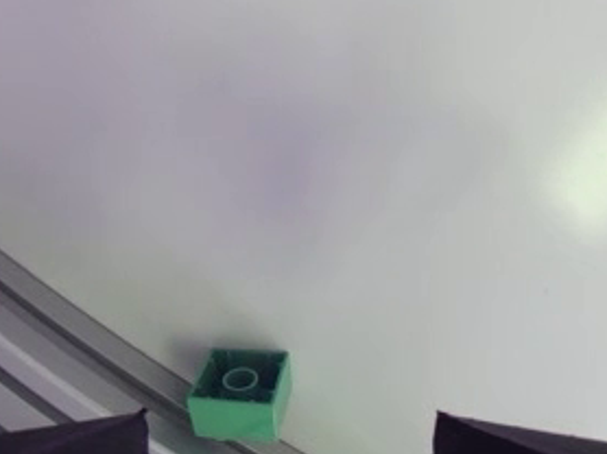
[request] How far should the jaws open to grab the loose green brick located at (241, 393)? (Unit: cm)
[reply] Approximately 3.5 cm.
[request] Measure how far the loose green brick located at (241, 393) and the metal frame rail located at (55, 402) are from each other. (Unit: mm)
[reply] 72 mm
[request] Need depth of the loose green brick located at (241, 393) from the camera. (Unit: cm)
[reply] That's 17.5 cm.
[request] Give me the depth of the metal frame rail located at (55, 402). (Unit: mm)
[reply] Depth: 171 mm.
